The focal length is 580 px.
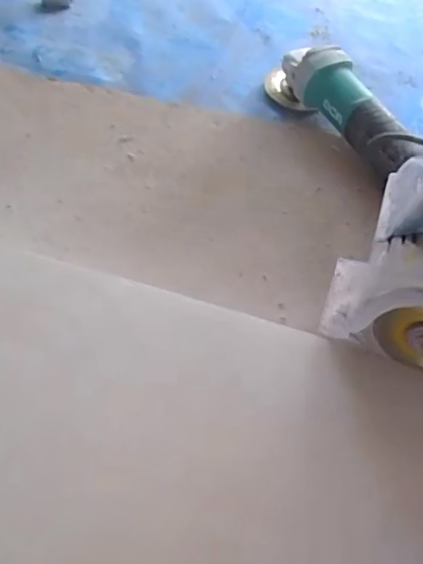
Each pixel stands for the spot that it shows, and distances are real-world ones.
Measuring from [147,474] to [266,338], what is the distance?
13.6cm

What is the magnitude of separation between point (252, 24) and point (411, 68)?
0.263m

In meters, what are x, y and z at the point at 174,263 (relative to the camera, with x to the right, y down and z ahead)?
(-0.037, -0.022, 0.618)

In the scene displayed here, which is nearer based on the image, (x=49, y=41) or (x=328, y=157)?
(x=328, y=157)

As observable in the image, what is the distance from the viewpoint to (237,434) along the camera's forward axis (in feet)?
1.574

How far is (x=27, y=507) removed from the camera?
43.6 cm

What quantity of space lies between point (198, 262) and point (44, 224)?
0.179 meters

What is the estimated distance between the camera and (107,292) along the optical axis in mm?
526

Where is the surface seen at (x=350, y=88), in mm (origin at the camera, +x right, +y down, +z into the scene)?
(171, -237, 674)

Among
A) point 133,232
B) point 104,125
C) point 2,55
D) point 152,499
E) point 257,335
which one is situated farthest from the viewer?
point 2,55

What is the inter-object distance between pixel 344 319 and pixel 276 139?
0.325m

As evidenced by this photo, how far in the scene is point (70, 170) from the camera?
697 millimetres

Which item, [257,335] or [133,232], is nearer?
[257,335]

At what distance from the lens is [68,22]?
877 millimetres

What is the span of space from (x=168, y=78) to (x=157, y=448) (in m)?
0.524

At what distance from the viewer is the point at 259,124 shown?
29.01 inches

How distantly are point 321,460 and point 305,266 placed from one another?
0.208 meters

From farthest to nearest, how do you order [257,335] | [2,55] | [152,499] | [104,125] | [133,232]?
[2,55] > [104,125] > [133,232] > [257,335] > [152,499]

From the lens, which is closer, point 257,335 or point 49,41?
point 257,335

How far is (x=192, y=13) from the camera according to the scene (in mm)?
904

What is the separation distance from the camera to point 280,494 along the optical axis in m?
0.465

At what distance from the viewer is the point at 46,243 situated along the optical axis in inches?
25.18

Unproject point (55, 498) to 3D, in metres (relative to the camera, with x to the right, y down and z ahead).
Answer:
(-0.105, 0.143, 0.443)
